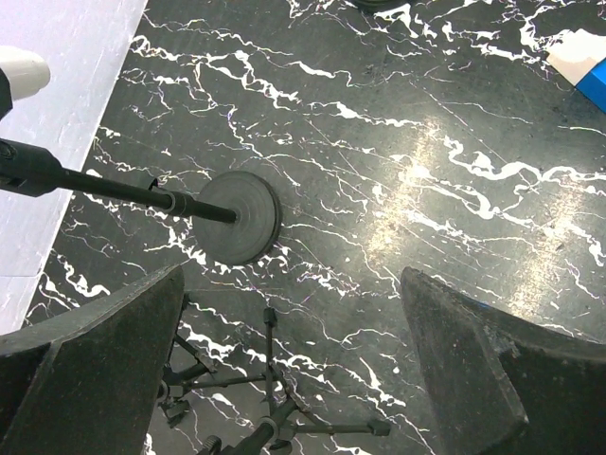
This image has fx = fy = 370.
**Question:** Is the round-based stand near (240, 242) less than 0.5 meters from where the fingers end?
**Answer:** yes

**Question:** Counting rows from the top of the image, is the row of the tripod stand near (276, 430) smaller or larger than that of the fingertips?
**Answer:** The row number is larger for the tripod stand near (276, 430).

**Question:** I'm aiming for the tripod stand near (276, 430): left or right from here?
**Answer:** My answer: left.

